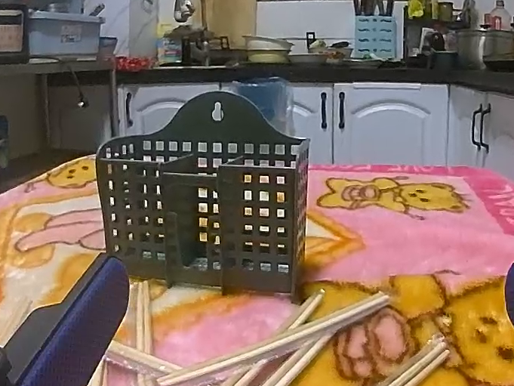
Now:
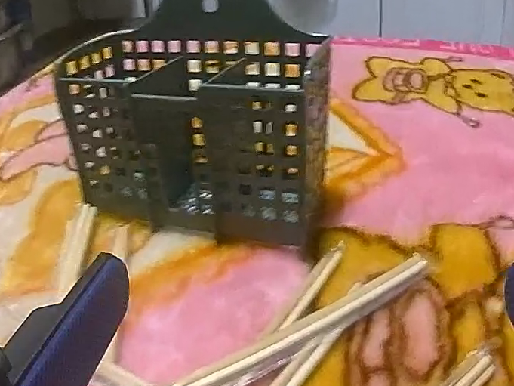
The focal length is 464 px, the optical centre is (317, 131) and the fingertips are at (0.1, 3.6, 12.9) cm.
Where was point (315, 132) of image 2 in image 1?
[299, 207]
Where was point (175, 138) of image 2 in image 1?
[193, 210]
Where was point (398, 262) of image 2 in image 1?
[367, 296]
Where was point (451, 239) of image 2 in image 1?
[406, 283]
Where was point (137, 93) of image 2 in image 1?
[168, 171]
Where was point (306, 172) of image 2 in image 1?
[295, 238]
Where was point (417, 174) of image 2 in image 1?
[375, 250]
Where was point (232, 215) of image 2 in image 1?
[237, 269]
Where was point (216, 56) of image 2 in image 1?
[220, 155]
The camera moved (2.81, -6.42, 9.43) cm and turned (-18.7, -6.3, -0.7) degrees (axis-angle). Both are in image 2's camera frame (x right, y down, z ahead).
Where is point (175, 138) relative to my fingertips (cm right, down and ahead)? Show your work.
Same point in image 1: (193, 210)
Lens distortion: small
Corrected for the turn = (193, 210) rotated by (18.7, 6.3, 0.7) degrees = (247, 56)
Parallax in y = 56 - 138 = -82 px
Pixels from centre = 56 - 131 = -75 px
Depth = (focal length * move down - pixels from centre * move ahead) / parallax = (464 * (-6.42) - (-75) * 9.43) / (-82) = (-2978.88 - (-707.25)) / (-82) = -2271.63 / (-82) = 27.7 cm
Right of the camera ~ -8.8 cm
Down from the camera ~ 0.4 cm
From the fingertips = (right, down, depth) - fingertips = (-8.8, 0.4, 27.7) - (0.1, 3.6, 12.9) = (-8.9, -3.2, 14.8) cm
Between the fingers? no
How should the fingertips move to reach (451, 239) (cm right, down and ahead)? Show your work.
Same point in image 1: (406, 283)
Lens distortion: small
Corrected for the turn = (406, 283) rotated by (18.7, 6.3, 0.7) degrees = (454, 130)
Parallax in y = 130 - 239 = -109 px
Pixels from centre = 130 - 131 = -1 px
Depth = (focal length * move down - pixels from centre * move ahead) / parallax = (464 * (-6.42) - (-1) * 9.43) / (-109) = (-2978.88 - (-9.43)) / (-109) = -2969.45 / (-109) = 27.2 cm
Right of the camera ~ 8.2 cm
Down from the camera ~ 6.6 cm
From the fingertips = (right, down, depth) - fingertips = (8.2, 6.6, 27.2) - (0.1, 3.6, 12.9) = (8.1, 3.0, 14.3) cm
Between the fingers? no
